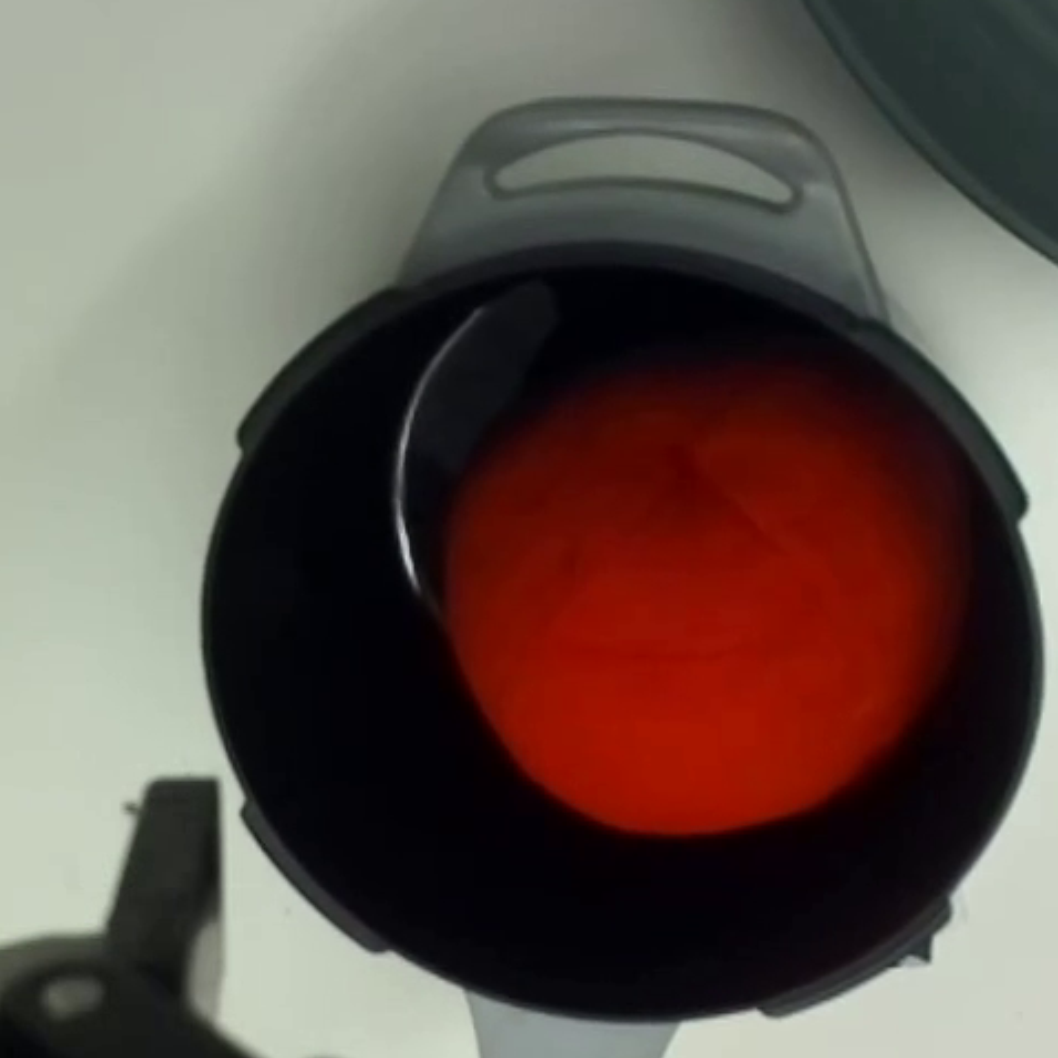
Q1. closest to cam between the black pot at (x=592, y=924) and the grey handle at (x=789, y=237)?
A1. the grey handle

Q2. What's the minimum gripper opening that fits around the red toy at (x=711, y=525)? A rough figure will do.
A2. approximately 7 centimetres

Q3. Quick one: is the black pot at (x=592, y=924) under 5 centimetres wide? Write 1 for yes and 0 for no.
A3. 0

